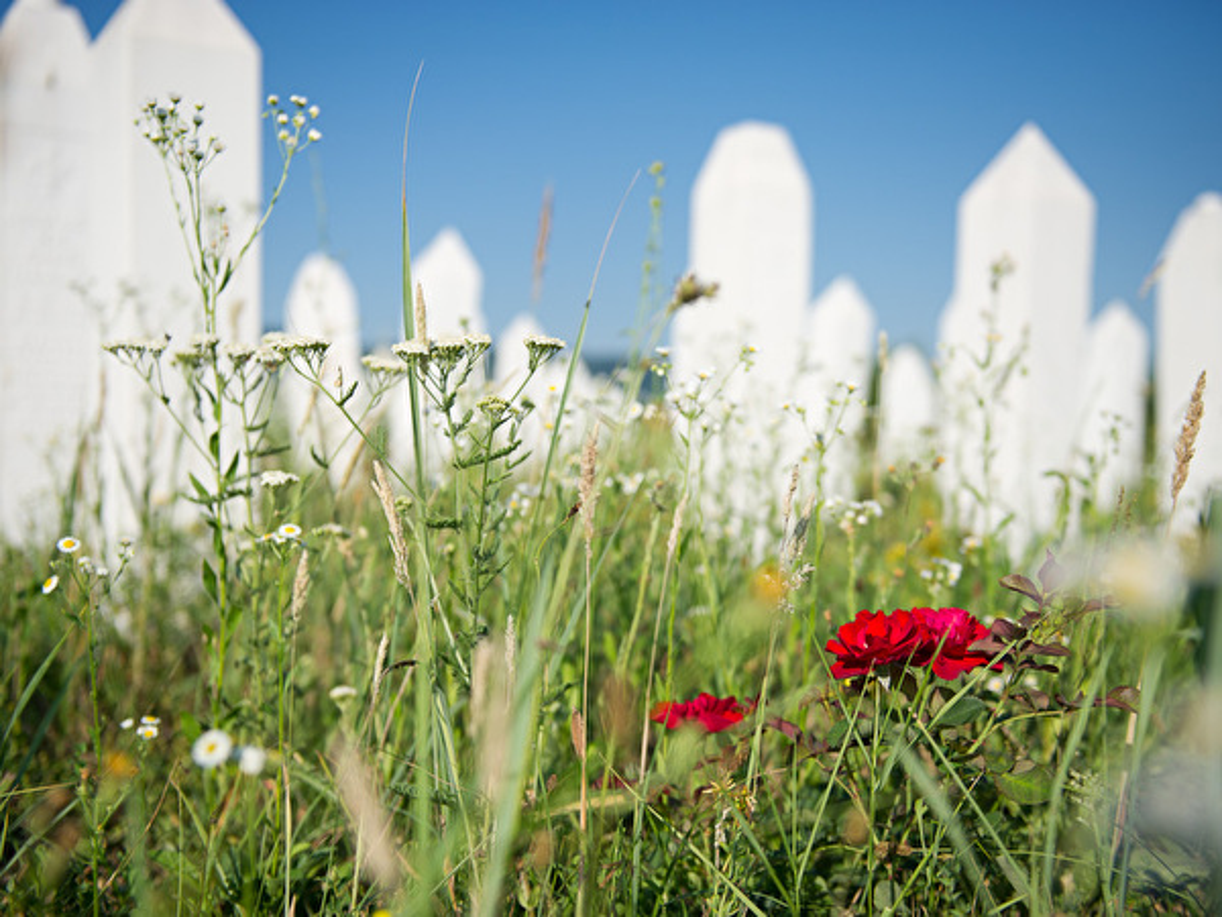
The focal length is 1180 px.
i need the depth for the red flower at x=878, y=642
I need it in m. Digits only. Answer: 0.75
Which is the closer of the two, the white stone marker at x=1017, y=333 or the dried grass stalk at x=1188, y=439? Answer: dried grass stalk
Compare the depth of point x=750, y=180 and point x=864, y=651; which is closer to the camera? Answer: point x=864, y=651
